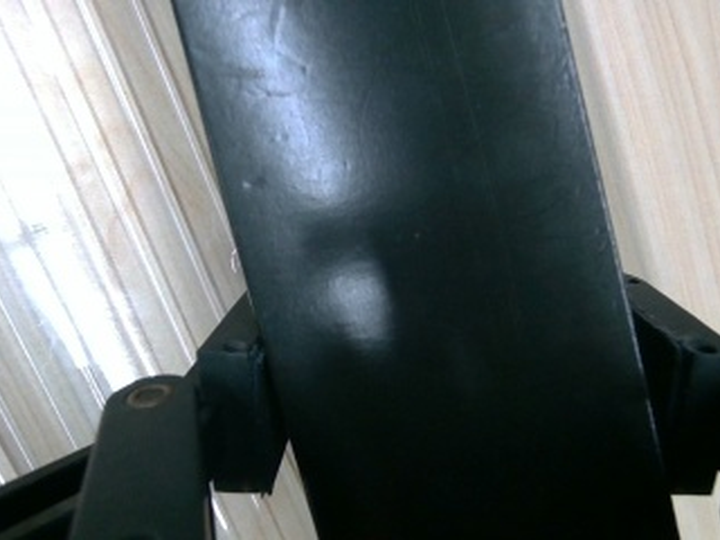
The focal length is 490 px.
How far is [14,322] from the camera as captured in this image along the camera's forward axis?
123 mm

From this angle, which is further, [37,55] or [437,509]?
[37,55]

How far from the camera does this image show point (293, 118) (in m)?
0.07

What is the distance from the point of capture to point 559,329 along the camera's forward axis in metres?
0.07

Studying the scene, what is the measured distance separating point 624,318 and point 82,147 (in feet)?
0.40

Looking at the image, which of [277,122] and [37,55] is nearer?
[277,122]

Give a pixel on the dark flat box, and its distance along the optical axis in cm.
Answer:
(419, 271), 6.9 cm

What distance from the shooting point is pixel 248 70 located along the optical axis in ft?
0.23

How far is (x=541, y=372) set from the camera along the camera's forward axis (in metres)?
0.07

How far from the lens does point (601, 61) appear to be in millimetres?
141

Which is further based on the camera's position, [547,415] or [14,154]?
[14,154]

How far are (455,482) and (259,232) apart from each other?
4.6cm

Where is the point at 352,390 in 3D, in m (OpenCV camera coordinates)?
(-0.001, 0.017, 0.071)

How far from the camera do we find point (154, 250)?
0.13m

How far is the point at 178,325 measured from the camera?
129 mm

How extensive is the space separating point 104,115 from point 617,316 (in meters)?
0.12

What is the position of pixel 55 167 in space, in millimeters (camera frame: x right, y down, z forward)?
(-72, -24, 121)

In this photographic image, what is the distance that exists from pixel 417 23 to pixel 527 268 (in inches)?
1.45
